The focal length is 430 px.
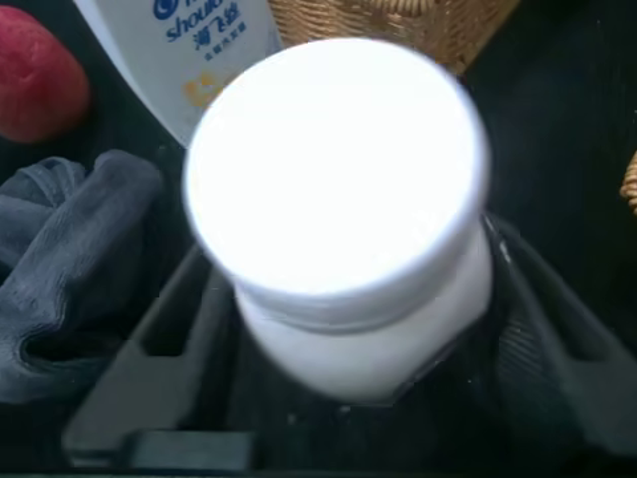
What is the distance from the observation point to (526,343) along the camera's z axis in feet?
0.29

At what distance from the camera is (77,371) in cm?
18.4

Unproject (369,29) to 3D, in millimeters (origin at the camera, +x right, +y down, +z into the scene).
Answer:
(23, -93, 192)

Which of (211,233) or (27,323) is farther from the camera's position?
(27,323)

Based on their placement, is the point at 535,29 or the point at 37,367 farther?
the point at 535,29

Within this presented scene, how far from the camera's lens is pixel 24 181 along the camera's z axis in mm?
208

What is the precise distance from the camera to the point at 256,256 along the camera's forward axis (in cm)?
6.9

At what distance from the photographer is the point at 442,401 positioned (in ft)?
0.58

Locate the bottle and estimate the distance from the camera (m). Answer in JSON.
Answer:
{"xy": [343, 239], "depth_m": 0.067}

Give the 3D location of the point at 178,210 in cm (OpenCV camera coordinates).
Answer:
(-7.7, -1.6, 24.0)

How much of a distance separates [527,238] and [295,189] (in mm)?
155

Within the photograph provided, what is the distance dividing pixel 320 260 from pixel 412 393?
134mm

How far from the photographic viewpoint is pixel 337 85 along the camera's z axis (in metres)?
0.08

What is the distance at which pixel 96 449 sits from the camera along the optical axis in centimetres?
7.0

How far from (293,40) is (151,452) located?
0.772 feet

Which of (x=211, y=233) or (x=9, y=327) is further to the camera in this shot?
(x=9, y=327)

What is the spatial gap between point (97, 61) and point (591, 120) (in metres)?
0.31

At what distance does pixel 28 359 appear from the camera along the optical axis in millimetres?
168
